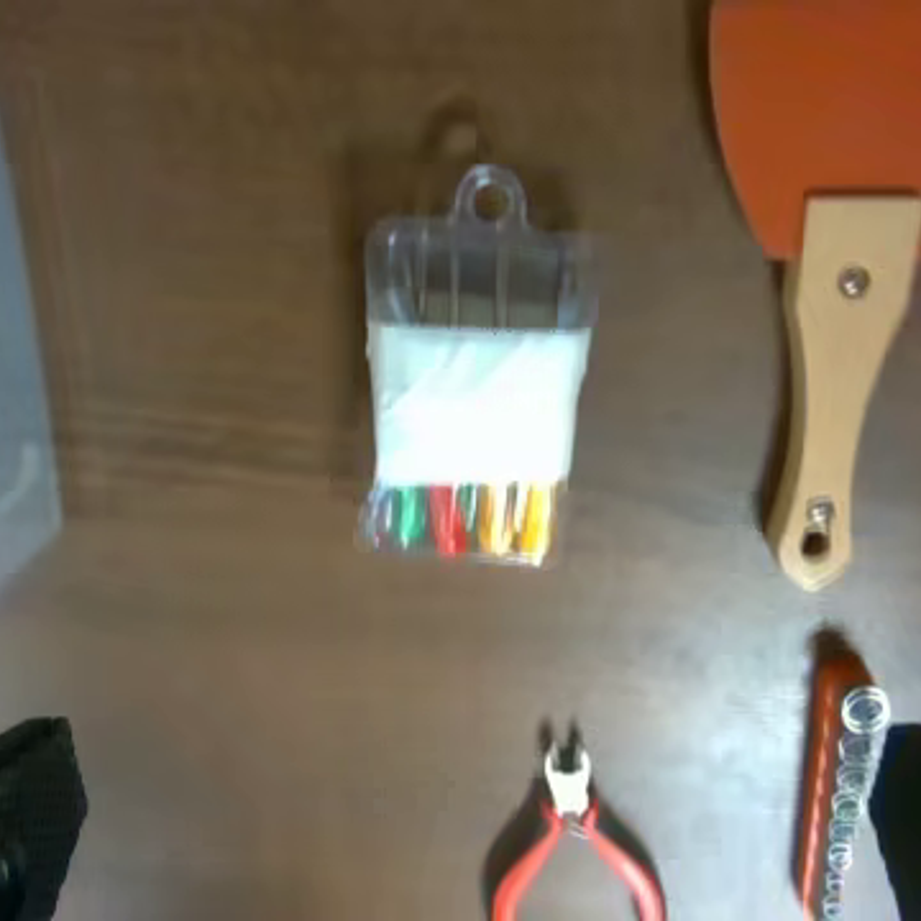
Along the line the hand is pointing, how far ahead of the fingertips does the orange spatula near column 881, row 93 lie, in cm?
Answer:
18.7 cm ahead.
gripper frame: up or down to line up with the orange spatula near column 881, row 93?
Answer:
Move up.
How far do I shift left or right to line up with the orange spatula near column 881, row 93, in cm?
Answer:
11.7 cm to the right, roughly.
